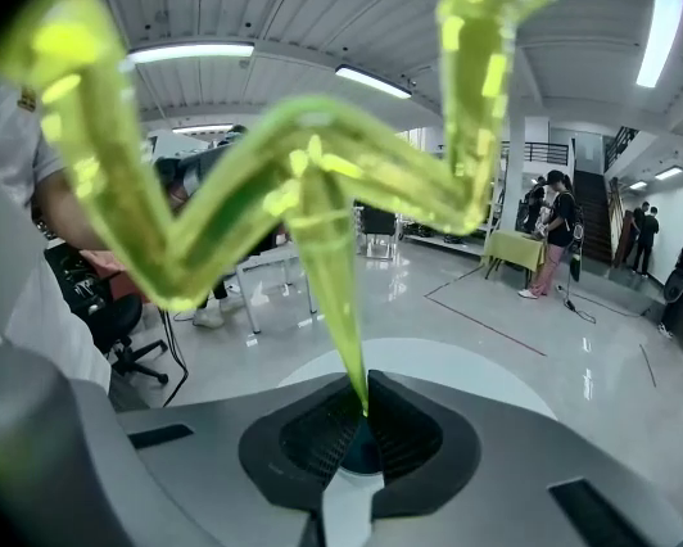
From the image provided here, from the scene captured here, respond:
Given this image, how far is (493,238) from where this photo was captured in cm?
208.9

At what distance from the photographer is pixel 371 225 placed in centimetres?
311.5

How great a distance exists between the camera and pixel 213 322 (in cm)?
168.3

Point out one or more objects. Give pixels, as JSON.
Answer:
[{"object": "star stick", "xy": [324, 191]}]

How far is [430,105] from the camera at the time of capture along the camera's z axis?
2.762 m

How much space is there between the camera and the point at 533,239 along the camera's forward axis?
5.335 feet
